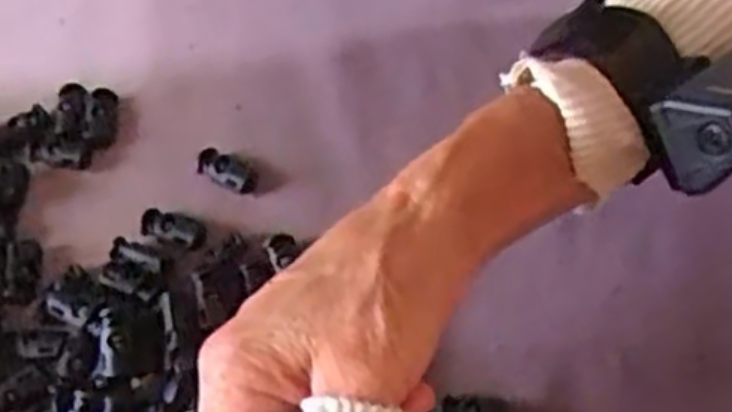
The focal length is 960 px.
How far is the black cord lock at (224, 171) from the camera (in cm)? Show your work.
Edges: (197, 157), (259, 184)
True span ≈ 3.0 cm
Span in pixels = √((259 − 197)² + (184 − 157)²) = 68 px
Depth = focal length × true span ÷ span in pixels = 960 × 3.0 ÷ 68 = 42.4 cm
